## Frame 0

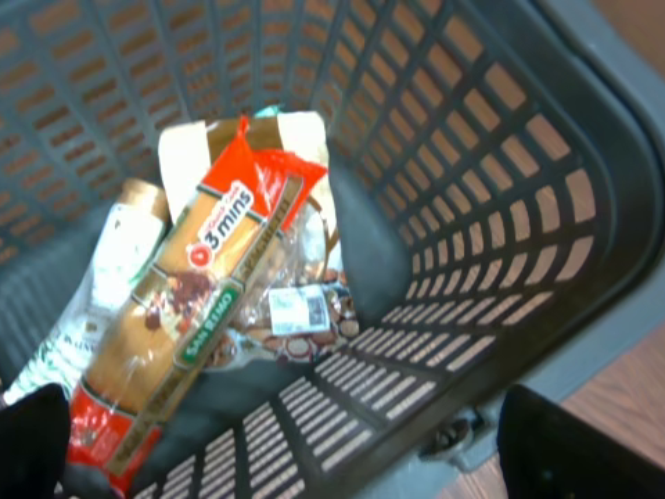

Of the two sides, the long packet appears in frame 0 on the left.
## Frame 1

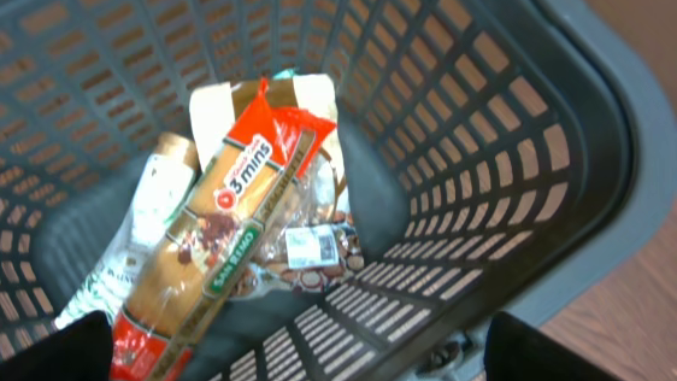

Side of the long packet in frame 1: left.
